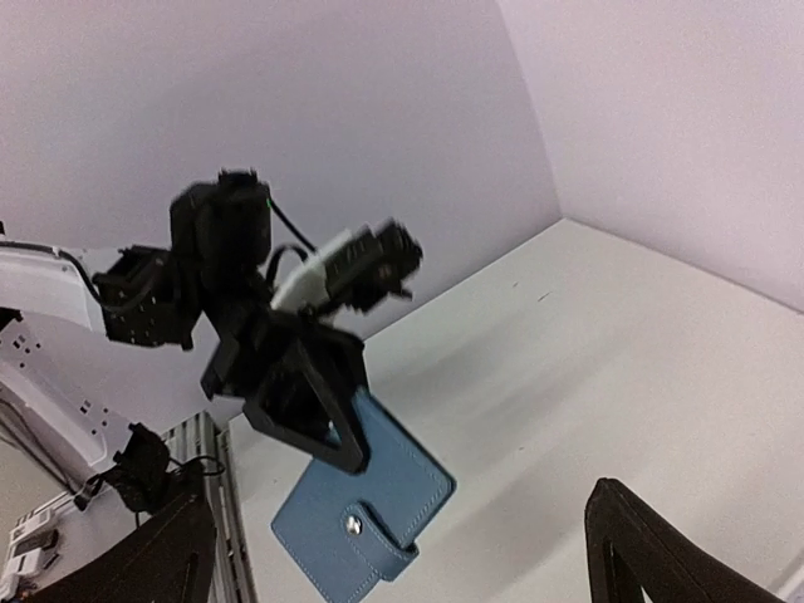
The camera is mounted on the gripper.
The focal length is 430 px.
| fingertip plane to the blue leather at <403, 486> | 2.6 inches |
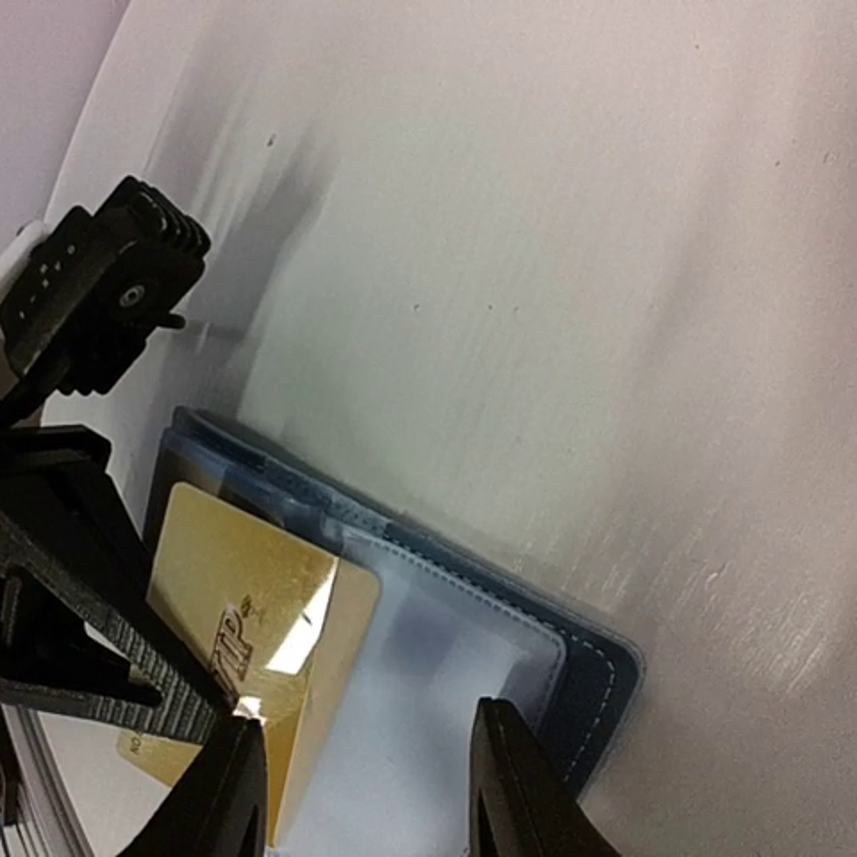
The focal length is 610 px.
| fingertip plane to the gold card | 1.5 inches |
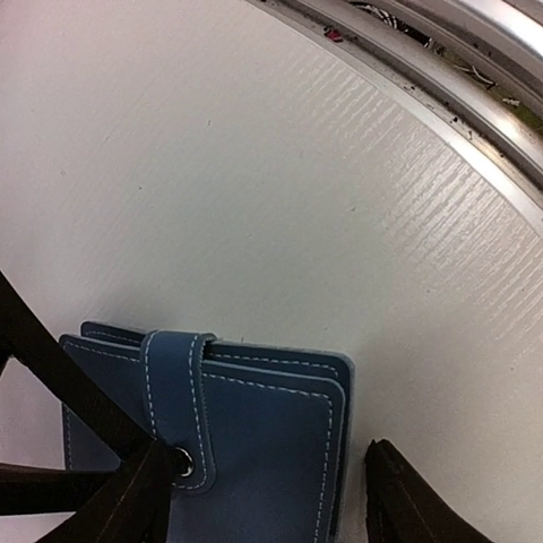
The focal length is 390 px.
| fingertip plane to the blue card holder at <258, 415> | 0.3 inches |
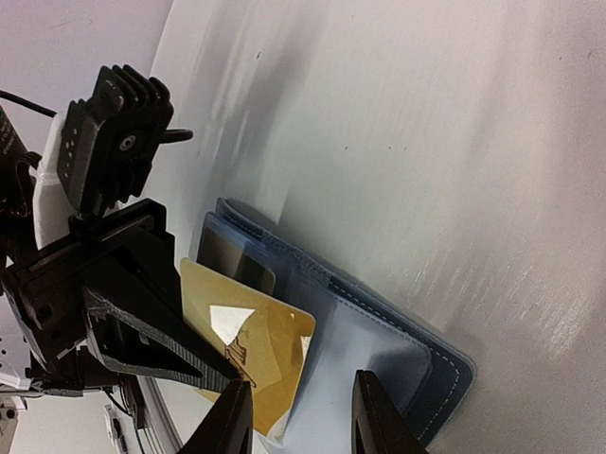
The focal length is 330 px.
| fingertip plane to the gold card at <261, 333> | 0.9 inches |
